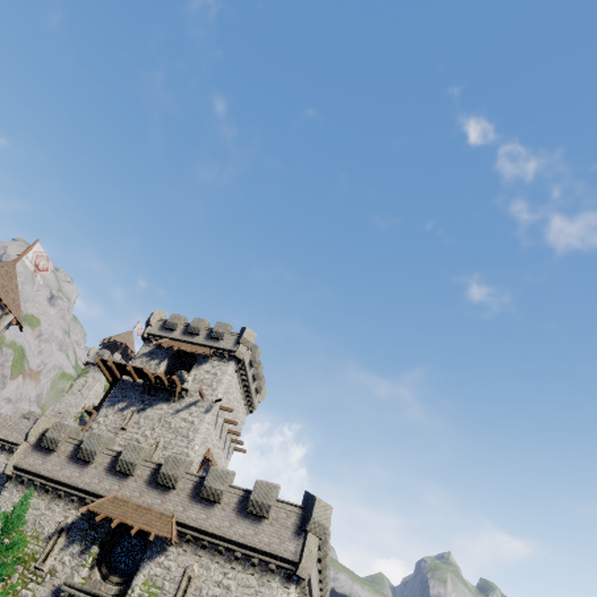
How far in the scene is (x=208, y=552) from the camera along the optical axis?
77.2ft

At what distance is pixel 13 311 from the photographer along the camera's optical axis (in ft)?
129

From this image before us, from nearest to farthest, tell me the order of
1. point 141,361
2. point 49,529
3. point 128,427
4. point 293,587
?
point 293,587 → point 49,529 → point 128,427 → point 141,361

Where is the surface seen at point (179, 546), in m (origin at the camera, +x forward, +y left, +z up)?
(23.78, 6.90, -14.11)

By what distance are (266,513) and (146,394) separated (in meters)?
17.9

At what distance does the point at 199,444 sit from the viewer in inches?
1345

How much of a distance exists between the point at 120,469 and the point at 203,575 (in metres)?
8.18

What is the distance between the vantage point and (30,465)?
26.9m

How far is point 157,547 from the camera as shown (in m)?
23.8

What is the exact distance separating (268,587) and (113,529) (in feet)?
32.0

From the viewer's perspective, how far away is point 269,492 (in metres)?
24.8

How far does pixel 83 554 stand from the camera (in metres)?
23.6

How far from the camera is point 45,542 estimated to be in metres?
24.1

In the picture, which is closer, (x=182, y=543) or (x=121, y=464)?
(x=182, y=543)

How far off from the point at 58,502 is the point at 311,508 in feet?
51.6

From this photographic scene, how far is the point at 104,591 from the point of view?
74.2 feet

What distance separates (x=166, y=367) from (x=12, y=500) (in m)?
16.2

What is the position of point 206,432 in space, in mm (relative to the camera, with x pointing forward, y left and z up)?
(35144, 7968, -11293)

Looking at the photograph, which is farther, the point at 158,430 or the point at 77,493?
the point at 158,430

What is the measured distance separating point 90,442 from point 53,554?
6.40 meters

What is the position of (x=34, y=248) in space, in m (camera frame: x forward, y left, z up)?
(44.40, 29.17, 5.51)

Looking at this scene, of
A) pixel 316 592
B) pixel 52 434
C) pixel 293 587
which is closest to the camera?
pixel 293 587

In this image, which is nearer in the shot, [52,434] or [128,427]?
[52,434]
